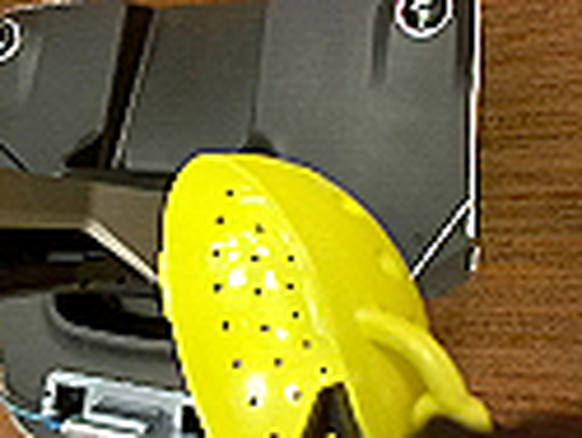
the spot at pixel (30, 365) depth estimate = 50.7 centimeters
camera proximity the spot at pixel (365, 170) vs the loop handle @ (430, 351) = the loop handle @ (430, 351)
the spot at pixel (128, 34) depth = 54.6 centimeters
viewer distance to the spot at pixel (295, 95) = 44.8 centimeters
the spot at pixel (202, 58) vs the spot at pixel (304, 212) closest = the spot at pixel (304, 212)
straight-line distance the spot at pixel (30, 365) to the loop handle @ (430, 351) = 53.3 centimeters
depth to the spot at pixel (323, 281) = 12.5 centimeters
